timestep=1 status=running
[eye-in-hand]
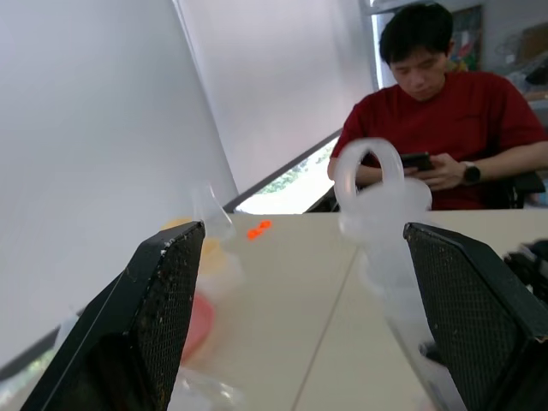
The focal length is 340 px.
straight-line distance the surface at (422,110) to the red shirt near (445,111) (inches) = 2.5
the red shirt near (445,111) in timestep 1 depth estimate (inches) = 39.0
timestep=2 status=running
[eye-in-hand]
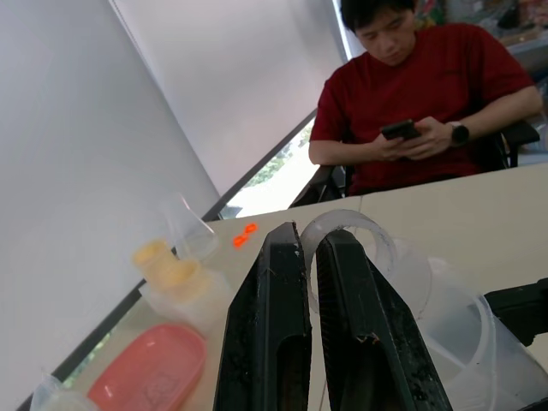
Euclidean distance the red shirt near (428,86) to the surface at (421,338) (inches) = 40.0
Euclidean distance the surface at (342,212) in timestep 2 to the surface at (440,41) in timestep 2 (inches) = 41.7
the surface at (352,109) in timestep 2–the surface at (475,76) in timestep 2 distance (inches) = 13.4
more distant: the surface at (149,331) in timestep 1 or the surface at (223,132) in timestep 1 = surface at (223,132) in timestep 1
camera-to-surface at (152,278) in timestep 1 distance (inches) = 2.6
